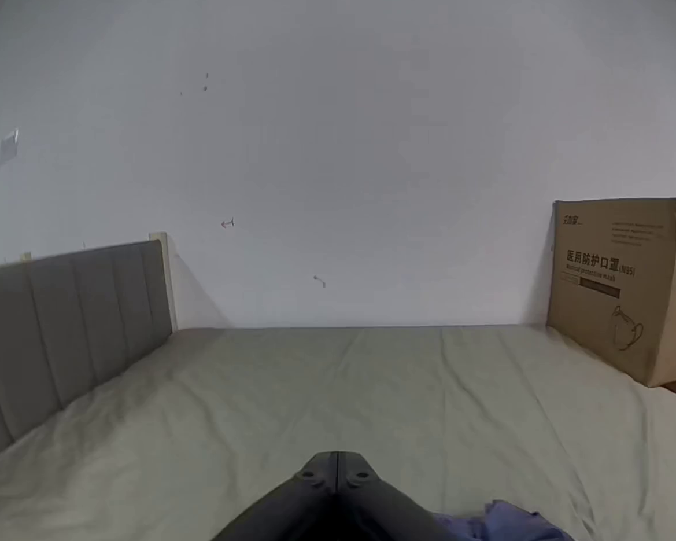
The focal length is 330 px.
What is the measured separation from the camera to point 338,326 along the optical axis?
3.900ft

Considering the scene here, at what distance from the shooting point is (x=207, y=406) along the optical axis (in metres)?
0.605

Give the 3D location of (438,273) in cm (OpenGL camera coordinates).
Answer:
(36.2, -0.6, -115.5)

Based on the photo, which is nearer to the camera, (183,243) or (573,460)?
(573,460)

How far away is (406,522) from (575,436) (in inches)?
24.15

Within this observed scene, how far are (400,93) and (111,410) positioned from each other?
4.201 feet

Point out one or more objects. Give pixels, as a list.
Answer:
- grey headboard [11,339]

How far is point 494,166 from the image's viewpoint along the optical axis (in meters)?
1.096

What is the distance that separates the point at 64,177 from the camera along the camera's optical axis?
44.39 inches

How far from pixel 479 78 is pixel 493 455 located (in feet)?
4.040

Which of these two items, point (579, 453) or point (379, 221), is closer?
point (579, 453)

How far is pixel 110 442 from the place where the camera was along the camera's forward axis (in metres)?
0.446

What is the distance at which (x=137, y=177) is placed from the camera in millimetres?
1130

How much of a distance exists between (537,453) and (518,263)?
34.40 inches

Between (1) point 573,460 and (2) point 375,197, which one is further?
(2) point 375,197

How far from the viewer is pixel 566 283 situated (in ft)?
3.399

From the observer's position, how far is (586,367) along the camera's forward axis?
2.369ft

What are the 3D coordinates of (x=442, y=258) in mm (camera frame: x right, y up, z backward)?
(374, 49, -1148)
